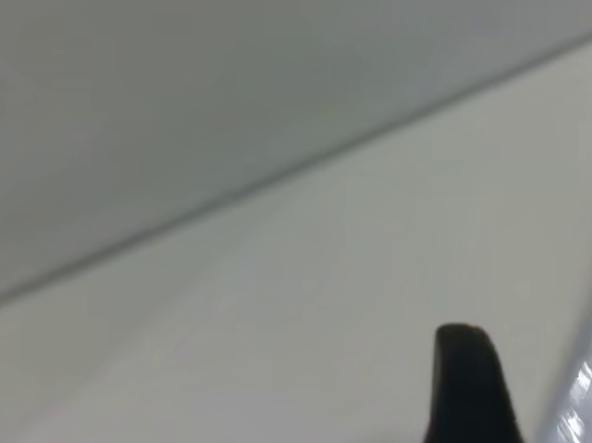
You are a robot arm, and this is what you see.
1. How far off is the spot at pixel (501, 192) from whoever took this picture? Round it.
70 centimeters
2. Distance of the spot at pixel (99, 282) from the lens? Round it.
75 centimeters
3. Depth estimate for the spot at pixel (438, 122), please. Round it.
73 centimeters
